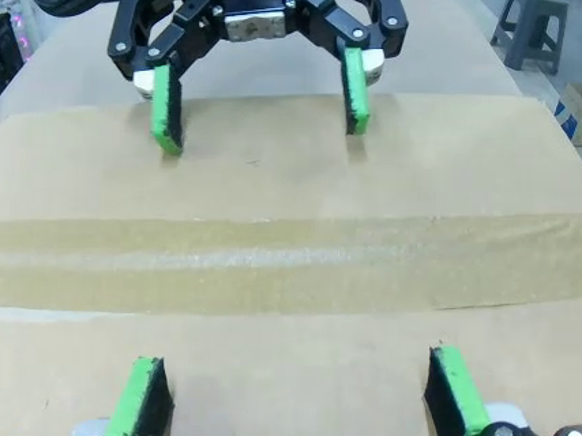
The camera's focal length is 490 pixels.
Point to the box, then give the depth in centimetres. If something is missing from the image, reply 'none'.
<248, 185>, 21.0 centimeters
